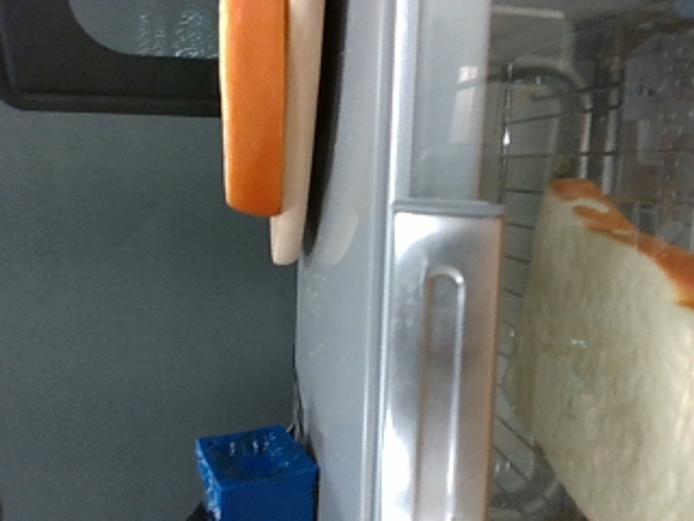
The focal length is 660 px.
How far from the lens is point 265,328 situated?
21.43 inches

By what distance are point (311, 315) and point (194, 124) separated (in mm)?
233

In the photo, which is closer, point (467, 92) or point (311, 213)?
point (467, 92)

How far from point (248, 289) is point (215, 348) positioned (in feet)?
0.195

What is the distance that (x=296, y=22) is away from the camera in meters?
0.207

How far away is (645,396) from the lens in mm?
208

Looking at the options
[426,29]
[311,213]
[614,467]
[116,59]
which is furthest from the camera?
[116,59]

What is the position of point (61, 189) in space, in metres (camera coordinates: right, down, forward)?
(-0.208, -0.049, 0.469)

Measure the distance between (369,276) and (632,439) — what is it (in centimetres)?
10.6

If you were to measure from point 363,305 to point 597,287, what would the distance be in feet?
0.314

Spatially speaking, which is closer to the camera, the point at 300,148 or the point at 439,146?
the point at 439,146

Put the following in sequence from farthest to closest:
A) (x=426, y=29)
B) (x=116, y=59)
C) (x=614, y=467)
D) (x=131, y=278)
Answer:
(x=131, y=278)
(x=116, y=59)
(x=614, y=467)
(x=426, y=29)

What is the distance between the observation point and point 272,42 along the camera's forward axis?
20.7cm

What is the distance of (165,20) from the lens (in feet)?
1.228

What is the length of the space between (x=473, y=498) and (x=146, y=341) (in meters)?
0.446

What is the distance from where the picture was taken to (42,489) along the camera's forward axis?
57.4 cm

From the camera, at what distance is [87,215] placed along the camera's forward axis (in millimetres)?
480

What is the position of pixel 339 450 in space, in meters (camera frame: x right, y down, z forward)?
(-0.006, 0.062, 0.217)

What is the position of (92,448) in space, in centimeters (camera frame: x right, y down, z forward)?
(-22.6, 16.0, 56.7)

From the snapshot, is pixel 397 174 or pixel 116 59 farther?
pixel 116 59

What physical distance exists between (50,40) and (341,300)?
0.709 feet

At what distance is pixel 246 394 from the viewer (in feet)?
1.861

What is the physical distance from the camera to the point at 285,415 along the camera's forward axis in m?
0.582
